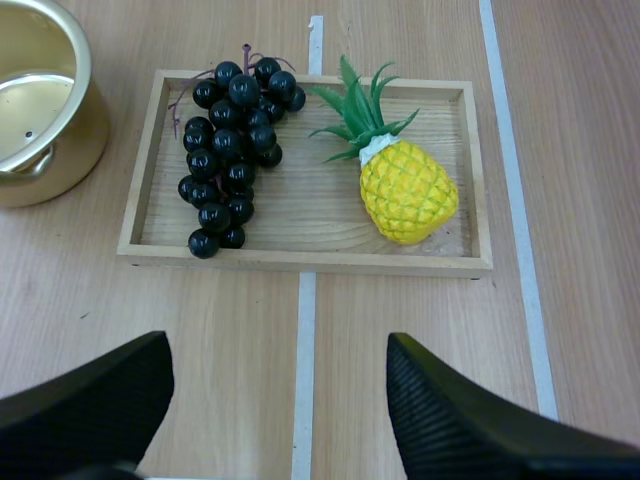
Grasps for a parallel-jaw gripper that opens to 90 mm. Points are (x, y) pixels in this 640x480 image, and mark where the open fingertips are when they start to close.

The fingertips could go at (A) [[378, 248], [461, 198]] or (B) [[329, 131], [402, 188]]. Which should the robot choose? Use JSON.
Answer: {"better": "A", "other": "finger_hits_object"}

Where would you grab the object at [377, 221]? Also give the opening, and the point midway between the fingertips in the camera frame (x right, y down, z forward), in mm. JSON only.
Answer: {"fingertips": [[351, 221], [454, 176]], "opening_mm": 83, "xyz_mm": [56, -31, 270]}

